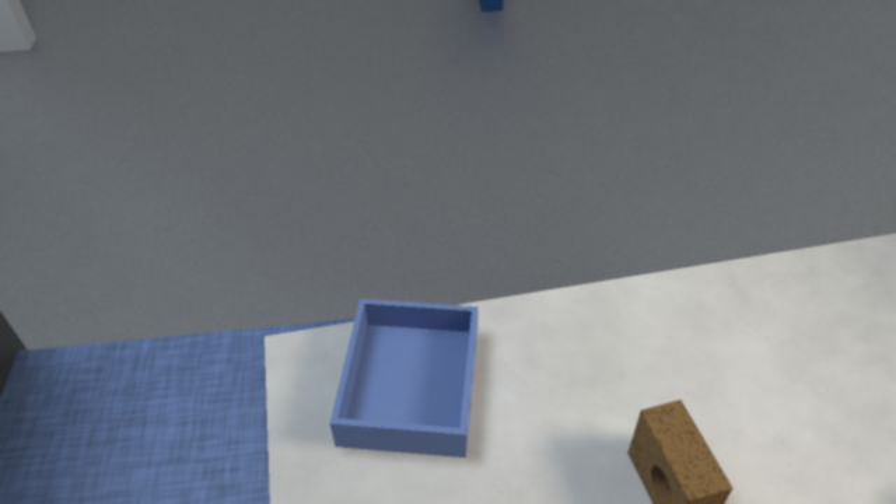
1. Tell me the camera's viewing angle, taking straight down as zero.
Approx. 44 degrees
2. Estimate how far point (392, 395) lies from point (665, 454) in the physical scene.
Approx. 23.5 cm
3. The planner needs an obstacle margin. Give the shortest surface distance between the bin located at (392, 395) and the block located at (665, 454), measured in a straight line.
Approx. 13.2 cm
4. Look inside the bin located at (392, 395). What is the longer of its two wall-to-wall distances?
Approx. 12.1 cm
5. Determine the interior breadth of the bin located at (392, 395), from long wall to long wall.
Approx. 9.9 cm
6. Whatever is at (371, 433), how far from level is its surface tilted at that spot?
Approx. 88 degrees
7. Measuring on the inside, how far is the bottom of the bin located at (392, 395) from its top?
Approx. 3.2 cm
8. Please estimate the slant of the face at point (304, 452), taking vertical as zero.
Approx. 90 degrees
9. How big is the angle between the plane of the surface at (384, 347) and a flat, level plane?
Approx. 0 degrees
